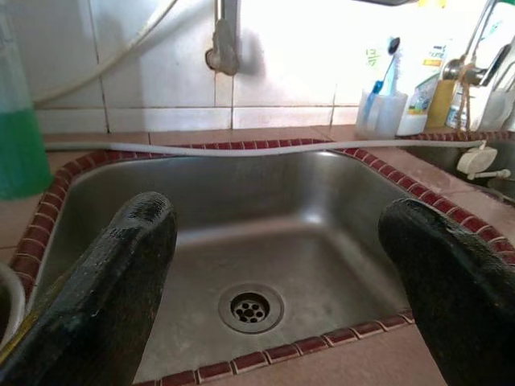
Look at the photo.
To get the faucet onto the drain, is the required image direction down or up?
Answer: down
Would the drain be too wide for fingers opened to 3 centimetres?
Answer: yes
